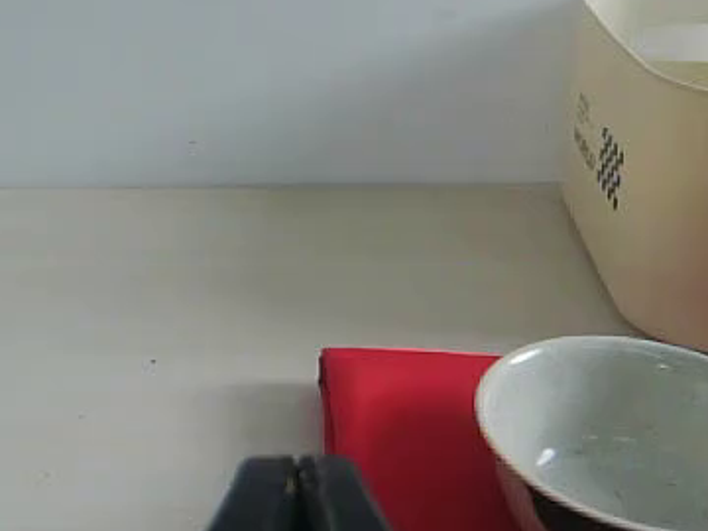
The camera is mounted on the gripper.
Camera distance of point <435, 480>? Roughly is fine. 16 inches
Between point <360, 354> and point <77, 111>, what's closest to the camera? Point <360, 354>
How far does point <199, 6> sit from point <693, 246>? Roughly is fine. 13 inches
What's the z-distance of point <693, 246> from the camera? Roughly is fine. 19 inches
